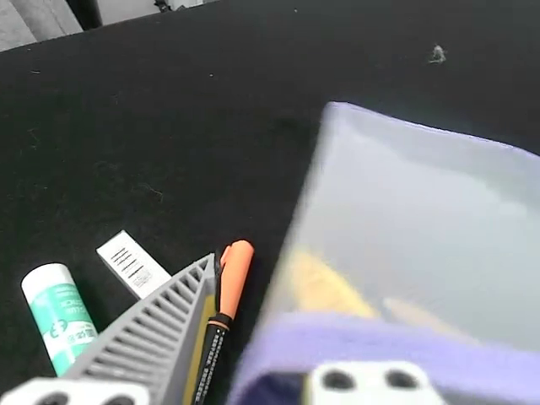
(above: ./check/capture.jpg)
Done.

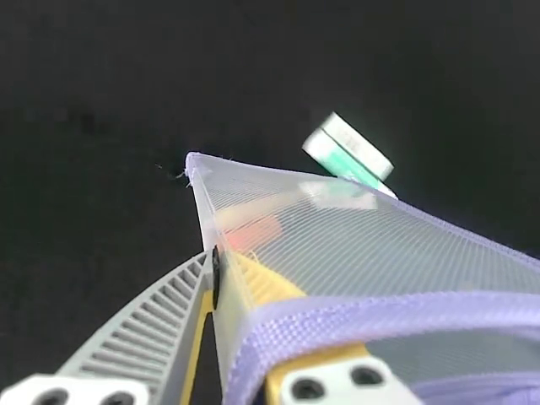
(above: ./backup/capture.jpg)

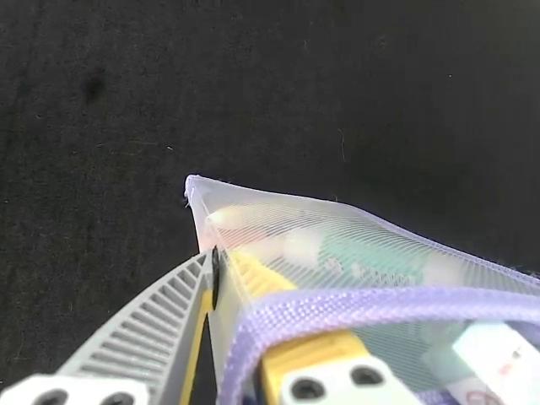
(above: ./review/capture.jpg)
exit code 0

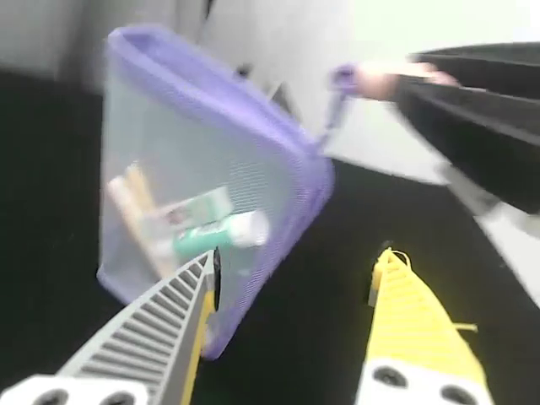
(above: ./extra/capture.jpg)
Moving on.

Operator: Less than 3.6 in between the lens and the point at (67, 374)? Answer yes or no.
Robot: Yes
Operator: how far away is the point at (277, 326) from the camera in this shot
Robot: 15.1 in.
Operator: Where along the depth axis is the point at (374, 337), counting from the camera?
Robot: Roughly 3.6 in.
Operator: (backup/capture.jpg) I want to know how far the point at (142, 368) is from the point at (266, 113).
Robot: I get 9.1 in.
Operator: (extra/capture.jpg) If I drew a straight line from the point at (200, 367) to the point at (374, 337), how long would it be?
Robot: approx 10.4 in
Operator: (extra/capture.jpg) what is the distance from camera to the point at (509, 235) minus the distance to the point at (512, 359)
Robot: 10.3 in farther.
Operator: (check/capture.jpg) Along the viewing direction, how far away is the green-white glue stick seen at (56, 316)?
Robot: It's 6.4 in away.
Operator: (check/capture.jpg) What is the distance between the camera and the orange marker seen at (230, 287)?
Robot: Roughly 7.3 in.
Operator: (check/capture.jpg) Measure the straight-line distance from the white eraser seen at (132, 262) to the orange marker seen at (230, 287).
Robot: That's roughly 1.9 in.
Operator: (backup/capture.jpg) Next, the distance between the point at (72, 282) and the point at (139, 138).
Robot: Somewhere around 4.3 in.
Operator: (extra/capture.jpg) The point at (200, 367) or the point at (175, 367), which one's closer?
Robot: That's the point at (175, 367).
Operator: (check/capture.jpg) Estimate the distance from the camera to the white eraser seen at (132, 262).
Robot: 7.3 in or so.
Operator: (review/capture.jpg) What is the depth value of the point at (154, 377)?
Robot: Around 3.2 in.
